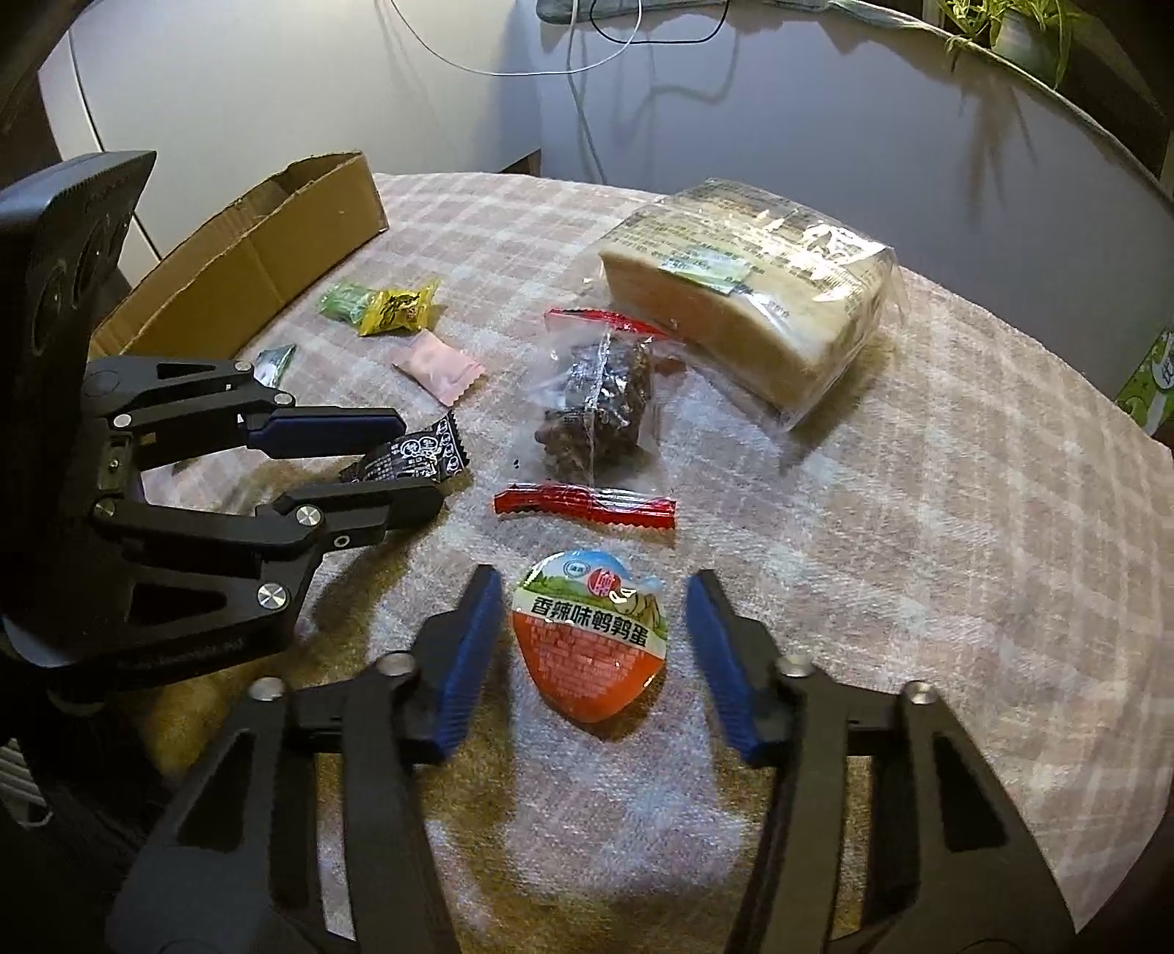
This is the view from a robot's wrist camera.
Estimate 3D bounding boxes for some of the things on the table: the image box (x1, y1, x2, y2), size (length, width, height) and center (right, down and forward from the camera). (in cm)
orange snack packet: [512, 550, 668, 724]; [4.0, 3.9, 1.8]; [0.1, 4.0, 11.2] cm
clear snack packet: [495, 310, 676, 528]; [7.3, 5.4, 2.6]; [0.2, -2.3, 14.5] cm

